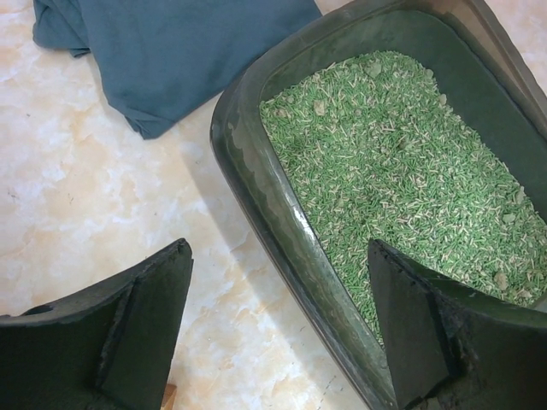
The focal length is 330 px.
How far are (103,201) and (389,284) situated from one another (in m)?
0.28

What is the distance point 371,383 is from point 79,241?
10.69 inches

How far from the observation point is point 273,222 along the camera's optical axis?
9.97 inches

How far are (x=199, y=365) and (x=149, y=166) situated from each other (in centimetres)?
18.8

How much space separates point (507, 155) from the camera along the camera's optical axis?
32.6 cm

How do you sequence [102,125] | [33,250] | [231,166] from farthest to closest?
[102,125] → [33,250] → [231,166]

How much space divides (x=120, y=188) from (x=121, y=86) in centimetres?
9.2

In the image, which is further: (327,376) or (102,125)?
(102,125)

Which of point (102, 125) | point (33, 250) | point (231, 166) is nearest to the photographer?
point (231, 166)

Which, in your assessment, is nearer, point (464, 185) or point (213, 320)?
point (213, 320)

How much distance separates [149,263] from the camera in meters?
0.11

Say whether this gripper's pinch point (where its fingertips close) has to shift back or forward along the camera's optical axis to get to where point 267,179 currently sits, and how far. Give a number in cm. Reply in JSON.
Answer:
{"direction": "forward", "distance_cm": 8.6}

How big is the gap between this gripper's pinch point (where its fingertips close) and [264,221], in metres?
0.11

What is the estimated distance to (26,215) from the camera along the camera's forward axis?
0.985 feet

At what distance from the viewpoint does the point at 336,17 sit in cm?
23.9

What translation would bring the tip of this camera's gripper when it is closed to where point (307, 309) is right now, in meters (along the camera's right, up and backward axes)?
(0.021, -0.058, -0.098)

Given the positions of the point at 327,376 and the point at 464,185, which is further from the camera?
the point at 464,185

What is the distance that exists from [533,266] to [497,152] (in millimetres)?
115

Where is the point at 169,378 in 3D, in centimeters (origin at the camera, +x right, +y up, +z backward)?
(-9.4, -15.0, -28.7)

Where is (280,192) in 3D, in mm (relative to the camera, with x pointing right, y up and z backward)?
(2, 9, -229)

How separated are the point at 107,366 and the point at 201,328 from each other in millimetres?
234

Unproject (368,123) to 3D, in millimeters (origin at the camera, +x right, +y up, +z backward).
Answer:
(92, 83, -337)

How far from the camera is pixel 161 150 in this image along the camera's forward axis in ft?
1.06

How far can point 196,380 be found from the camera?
28.8 centimetres

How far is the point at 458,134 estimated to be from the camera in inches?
13.47

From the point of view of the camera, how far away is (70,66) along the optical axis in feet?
1.09

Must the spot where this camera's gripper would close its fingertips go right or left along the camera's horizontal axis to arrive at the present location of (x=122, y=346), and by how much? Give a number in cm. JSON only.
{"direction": "left", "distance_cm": 4.0}
